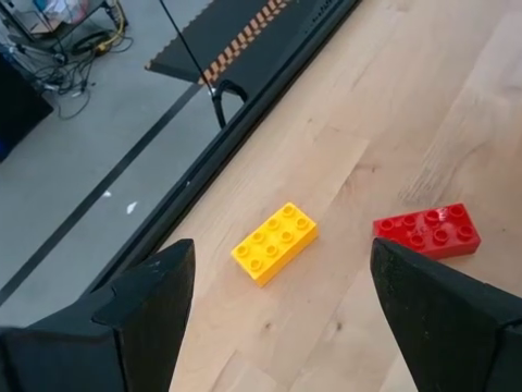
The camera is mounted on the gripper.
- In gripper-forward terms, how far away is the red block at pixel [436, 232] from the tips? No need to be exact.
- 12cm.
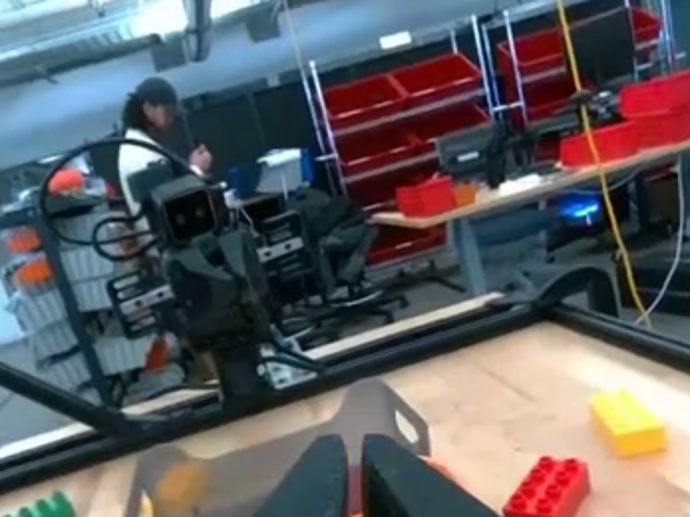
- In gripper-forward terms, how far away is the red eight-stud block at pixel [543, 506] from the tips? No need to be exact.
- 23cm.
